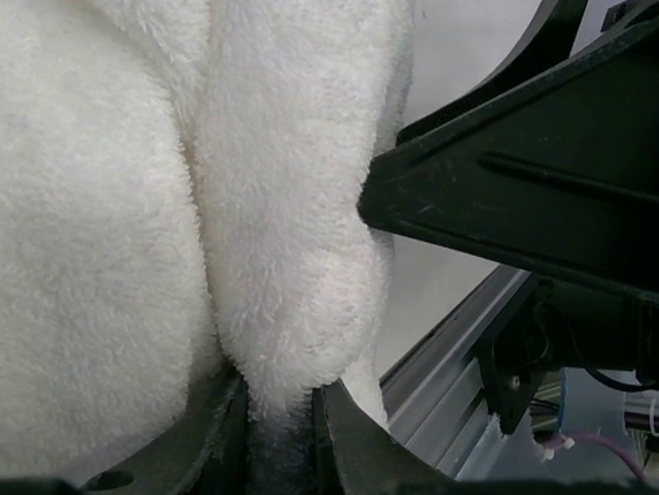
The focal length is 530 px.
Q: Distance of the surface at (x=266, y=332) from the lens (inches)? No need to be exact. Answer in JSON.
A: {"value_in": 5}
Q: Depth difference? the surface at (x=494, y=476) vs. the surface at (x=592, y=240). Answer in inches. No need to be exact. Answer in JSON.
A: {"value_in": 7}
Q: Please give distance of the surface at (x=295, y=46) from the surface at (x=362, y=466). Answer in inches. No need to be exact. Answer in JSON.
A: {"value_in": 3}
